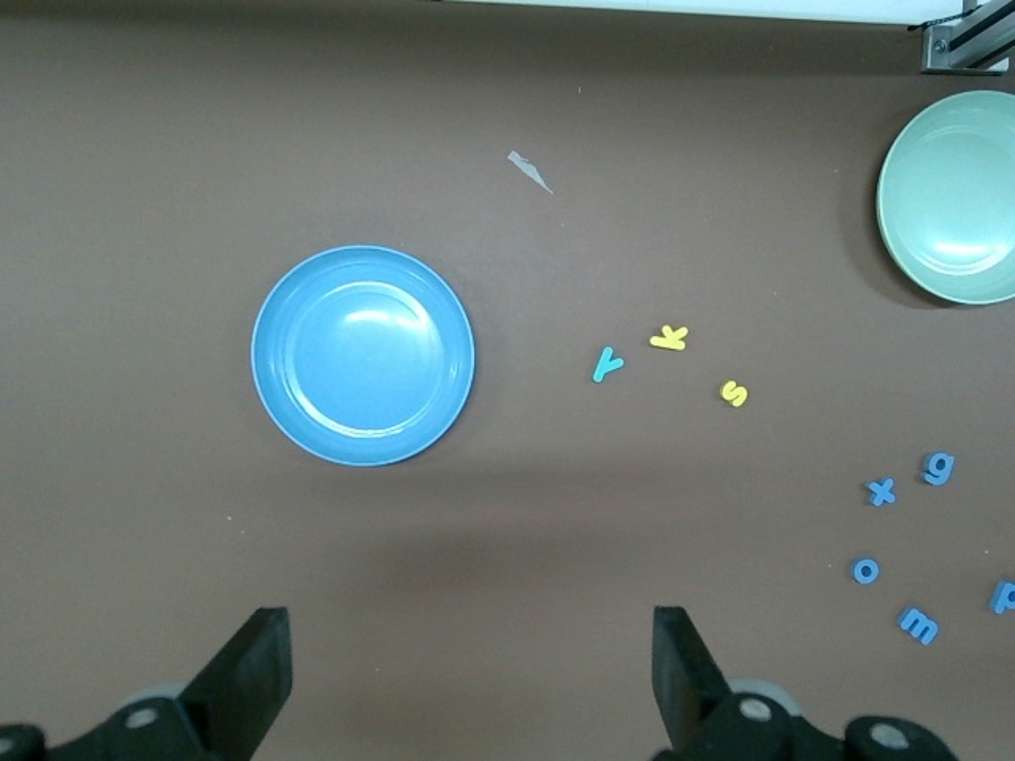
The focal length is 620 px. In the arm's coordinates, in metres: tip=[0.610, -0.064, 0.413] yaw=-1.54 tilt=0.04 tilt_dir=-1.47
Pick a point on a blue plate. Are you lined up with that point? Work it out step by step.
Blue plate: pixel (362, 354)
Spot straight below the gripper: (483, 416)
Error right in the image ≈ -0.110 m
Error up in the image ≈ 0.060 m
Image right, in the arm's axes = (cos(yaw), sin(yaw)) = (cos(-1.54), sin(-1.54)) = (0.031, -1.000)
Image up, in the arm's axes = (-sin(yaw), cos(yaw)) = (1.000, 0.031)
Move = error right · image right + error up · image up = -0.110 · (0.031, -1.000) + 0.060 · (1.000, 0.031) = (0.057, 0.112) m
Target = tip + move = (0.610, -0.064) + (0.057, 0.112) = (0.667, 0.048) m
Length of the move = √(0.057² + 0.112²) = 0.126 m
Lined up (within 0.02 m)? 0.126 ≥ 0.02, so no
